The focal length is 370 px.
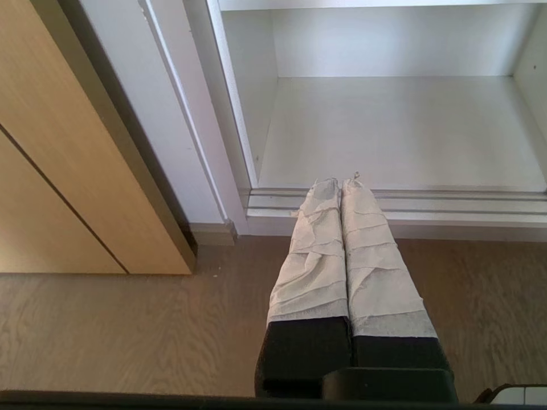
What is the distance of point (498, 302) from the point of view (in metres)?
0.74

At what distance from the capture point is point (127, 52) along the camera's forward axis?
0.52 m

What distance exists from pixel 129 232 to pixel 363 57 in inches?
33.54

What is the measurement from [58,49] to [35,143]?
0.17 m

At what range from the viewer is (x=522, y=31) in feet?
3.30

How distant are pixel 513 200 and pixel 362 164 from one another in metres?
0.36

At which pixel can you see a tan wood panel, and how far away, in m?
(17, 157), 0.554 m

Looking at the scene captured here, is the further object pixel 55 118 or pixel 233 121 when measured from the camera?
pixel 233 121

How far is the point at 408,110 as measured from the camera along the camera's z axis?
1.05 meters

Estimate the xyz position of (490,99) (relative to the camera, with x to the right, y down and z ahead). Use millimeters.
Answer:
(637, -310, 1045)

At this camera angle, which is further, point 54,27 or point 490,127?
point 490,127

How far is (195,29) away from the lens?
0.52 meters

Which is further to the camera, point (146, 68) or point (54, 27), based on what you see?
point (146, 68)

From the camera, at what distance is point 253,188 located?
0.92m

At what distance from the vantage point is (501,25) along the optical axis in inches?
39.54

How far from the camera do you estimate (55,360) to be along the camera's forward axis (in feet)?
2.54

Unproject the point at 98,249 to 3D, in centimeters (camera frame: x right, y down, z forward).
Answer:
(-34.1, 8.8, 75.6)

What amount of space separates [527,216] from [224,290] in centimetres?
69.1
